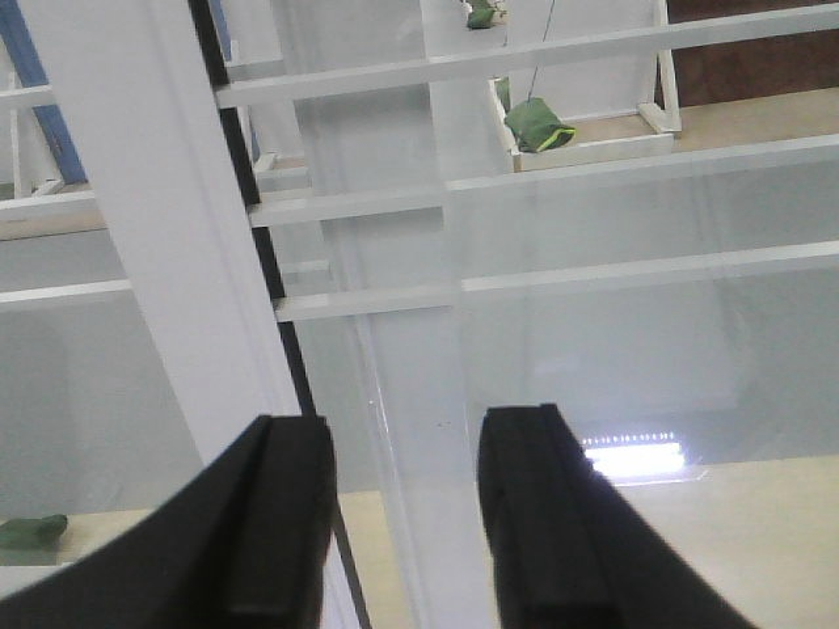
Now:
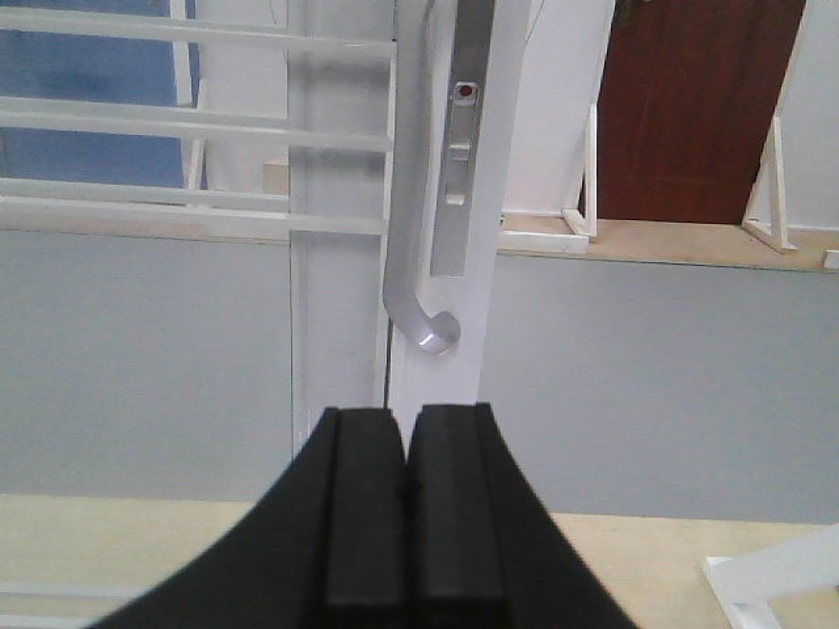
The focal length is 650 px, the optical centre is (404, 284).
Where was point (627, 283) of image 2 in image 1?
[725, 180]
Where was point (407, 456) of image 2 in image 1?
on the gripper
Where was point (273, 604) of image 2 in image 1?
on the gripper
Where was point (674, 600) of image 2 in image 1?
out of view
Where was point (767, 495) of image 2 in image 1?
out of view
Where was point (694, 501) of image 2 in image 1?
out of view
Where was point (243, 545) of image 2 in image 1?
on the gripper
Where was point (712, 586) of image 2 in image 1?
out of view
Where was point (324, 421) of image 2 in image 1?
on the gripper
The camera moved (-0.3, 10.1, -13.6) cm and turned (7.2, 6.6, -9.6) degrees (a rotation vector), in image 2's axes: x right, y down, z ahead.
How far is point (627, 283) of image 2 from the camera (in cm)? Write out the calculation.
Same point in image 1: (725, 180)
Lens distortion: small
With the camera's turn undone = (725, 180) rotated by (-7.2, -6.6, 9.6) degrees = (640, 311)
Disparity in y = 311 − 283 = 28 px
Pixels from centre = 311 − 284 = 27 px
Depth = (focal length × move down − pixels from centre × move ahead) ÷ disparity = (650 × 10.1 − 27 × (-13.6)) ÷ 28 = (6565 − (-367.2)) ÷ 28 = 6932.2 ÷ 28 = 247.6 cm
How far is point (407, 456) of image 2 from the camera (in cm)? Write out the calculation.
Same point in image 1: it moves with the camera, so can't triangulate
Estimated depth ≈ 9.8 cm
